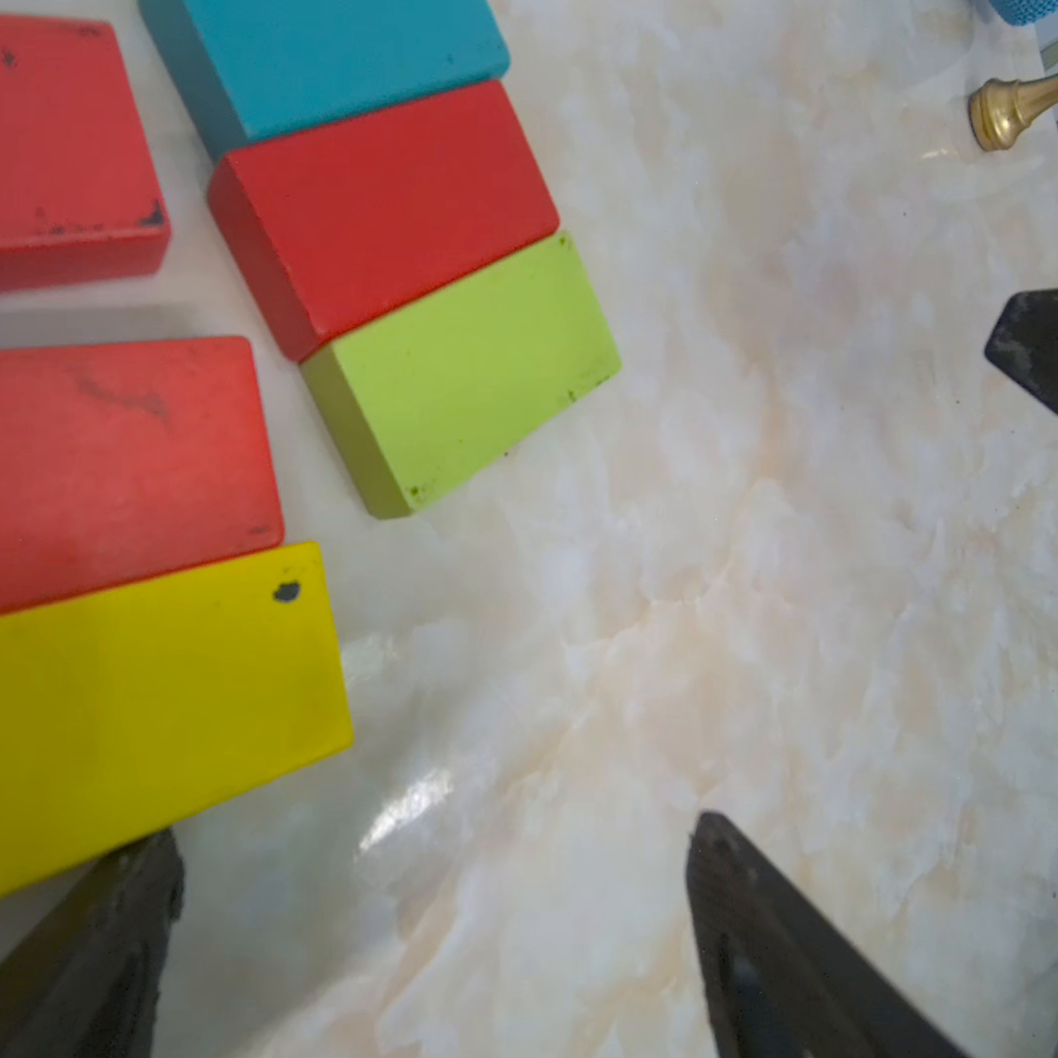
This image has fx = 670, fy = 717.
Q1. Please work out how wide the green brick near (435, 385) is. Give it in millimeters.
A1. 27 millimeters

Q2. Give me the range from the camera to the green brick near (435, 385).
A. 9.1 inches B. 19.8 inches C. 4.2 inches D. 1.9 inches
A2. C. 4.2 inches

